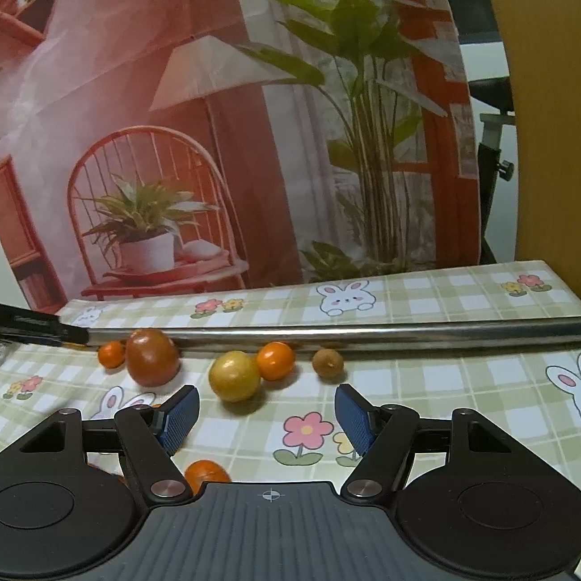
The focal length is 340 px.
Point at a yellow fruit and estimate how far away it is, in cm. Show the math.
Pixel: (233, 376)
Edge pixels: (225, 353), (242, 400)
Size in the image = sqrt((242 - 225)^2 + (400 - 353)^2) = 50 px
Physical size: about 4.4 cm
Distance = focal length * physical size / size in the image = 340 * 4.4 / 50 = 29.9 cm
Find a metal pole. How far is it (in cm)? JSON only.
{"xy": [462, 335], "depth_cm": 27.1}
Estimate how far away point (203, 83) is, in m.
0.496
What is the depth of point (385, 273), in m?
0.640
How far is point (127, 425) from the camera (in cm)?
8.3
